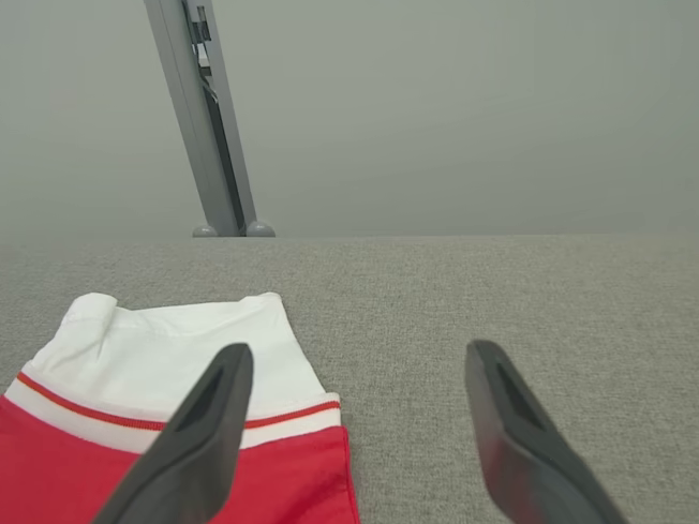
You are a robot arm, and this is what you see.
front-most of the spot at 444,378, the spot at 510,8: The spot at 444,378.
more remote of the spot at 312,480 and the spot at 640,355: The spot at 640,355.
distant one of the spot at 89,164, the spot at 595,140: The spot at 89,164.
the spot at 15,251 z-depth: 42.9 cm.
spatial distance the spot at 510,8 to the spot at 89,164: 53.3 cm.
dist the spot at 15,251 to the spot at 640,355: 45.1 cm.
